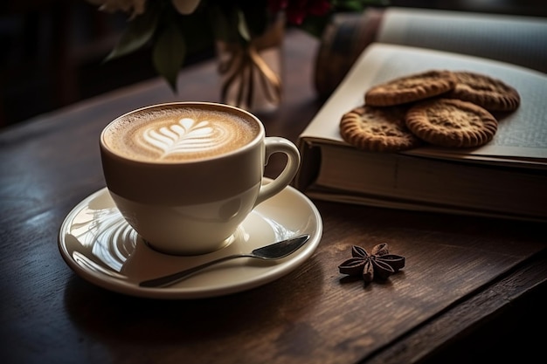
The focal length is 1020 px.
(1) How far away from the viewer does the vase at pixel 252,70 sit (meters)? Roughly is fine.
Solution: Roughly 0.86 m.
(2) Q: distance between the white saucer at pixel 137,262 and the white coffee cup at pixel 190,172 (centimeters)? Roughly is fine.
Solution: Roughly 7 cm.
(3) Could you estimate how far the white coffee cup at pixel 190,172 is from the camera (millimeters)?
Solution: Roughly 563 mm.
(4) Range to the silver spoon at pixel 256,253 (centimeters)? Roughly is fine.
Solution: Roughly 60 cm.
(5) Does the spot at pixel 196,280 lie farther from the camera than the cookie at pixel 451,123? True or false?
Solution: False.
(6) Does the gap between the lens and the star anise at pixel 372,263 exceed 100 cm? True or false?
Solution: False.
